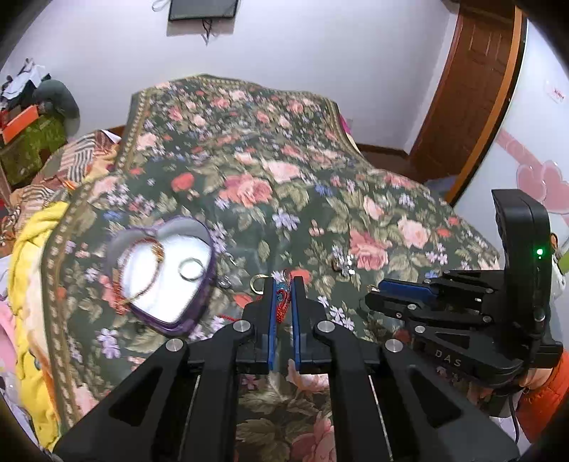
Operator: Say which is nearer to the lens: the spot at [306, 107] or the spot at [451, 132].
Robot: spot at [306, 107]
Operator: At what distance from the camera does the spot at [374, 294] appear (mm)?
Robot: 163
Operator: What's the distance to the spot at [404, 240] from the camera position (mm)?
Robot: 237
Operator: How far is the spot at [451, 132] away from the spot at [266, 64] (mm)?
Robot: 1601
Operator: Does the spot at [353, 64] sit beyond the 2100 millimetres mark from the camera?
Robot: No.
